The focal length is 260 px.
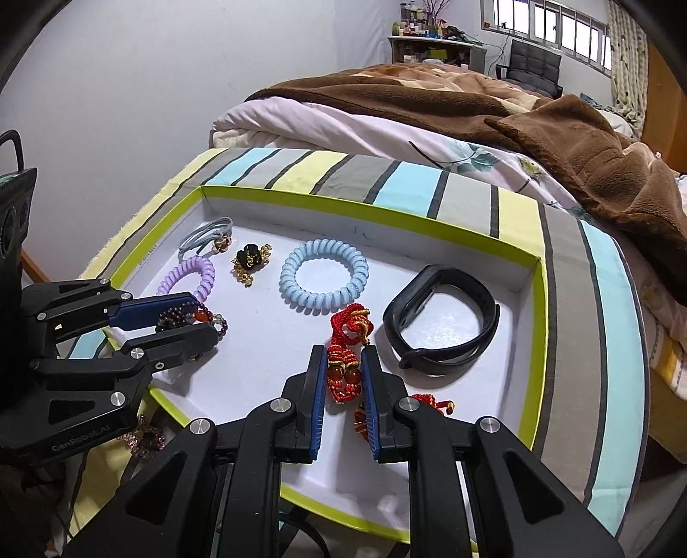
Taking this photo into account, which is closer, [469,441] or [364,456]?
[469,441]

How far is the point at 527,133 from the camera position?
1.055 ft

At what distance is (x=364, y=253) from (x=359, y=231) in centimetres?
1.4

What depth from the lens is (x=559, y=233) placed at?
6.79 inches

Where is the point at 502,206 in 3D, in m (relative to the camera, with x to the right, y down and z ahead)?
(0.142, -0.073, 0.195)

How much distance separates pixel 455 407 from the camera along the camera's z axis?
113 millimetres

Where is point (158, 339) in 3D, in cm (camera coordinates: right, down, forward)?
(-9.1, 2.5, 10.6)

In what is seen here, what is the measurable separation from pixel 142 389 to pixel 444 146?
0.44 metres

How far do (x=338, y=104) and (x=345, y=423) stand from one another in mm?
597

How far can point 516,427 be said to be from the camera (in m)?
0.09

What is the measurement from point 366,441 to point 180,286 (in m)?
0.17

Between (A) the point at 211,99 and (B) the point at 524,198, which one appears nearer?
(B) the point at 524,198

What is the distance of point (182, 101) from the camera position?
2.668ft

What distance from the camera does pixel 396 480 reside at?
0.10 metres

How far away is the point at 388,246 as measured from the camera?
168 millimetres

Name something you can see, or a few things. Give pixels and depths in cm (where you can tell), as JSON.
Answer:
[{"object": "red knotted cord bracelet", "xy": [348, 344]}, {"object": "purple coil band", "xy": [189, 277]}, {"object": "blue coil band", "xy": [324, 277]}, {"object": "black wristband", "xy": [442, 326], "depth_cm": 13.8}]

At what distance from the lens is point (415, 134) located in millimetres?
366

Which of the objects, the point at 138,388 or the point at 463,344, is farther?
the point at 463,344
